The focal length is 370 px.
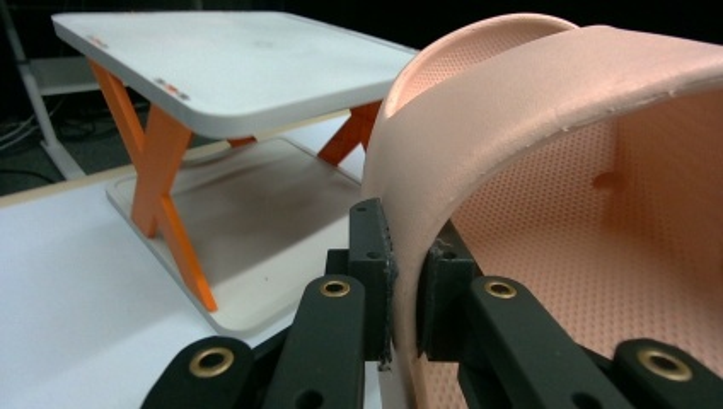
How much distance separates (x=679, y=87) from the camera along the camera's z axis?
0.07m

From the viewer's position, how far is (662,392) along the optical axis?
0.157ft

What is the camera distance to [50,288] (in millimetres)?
287

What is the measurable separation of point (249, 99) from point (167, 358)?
0.19 metres

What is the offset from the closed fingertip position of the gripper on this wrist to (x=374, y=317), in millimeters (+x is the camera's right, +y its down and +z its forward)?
(-7, 16, -37)

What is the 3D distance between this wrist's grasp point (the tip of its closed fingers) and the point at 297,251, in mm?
248

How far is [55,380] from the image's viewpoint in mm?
233

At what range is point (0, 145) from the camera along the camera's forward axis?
1622 millimetres

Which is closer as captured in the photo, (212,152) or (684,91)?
(684,91)

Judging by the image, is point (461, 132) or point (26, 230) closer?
point (461, 132)

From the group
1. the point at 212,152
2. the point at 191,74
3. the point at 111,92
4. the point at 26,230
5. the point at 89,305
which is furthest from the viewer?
the point at 212,152

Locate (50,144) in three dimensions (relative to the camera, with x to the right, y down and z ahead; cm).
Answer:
(-139.3, -27.3, 164.3)

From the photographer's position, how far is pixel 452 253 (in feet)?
0.25

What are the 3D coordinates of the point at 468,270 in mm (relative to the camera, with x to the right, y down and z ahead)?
(21, 13, 73)

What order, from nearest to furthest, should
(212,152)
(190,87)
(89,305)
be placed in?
(190,87) < (89,305) < (212,152)

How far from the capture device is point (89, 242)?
0.33 m

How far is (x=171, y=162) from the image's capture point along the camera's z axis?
0.23m

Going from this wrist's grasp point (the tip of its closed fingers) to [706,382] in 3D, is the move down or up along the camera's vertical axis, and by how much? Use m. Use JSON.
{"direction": "down", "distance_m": 0.017}

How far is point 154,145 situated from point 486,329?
0.805ft

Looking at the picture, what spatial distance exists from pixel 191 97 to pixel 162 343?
17.9 cm

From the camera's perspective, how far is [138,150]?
0.26 metres

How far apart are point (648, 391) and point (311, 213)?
362 millimetres

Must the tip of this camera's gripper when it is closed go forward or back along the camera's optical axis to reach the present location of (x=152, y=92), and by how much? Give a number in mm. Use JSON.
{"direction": "forward", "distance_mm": 91}

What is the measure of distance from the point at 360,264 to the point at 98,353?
0.879 ft

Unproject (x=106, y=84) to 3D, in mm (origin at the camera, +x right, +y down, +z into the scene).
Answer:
(-180, -85, 259)

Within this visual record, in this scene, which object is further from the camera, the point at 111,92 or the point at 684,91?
the point at 111,92

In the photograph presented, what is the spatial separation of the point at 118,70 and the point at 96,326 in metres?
0.18
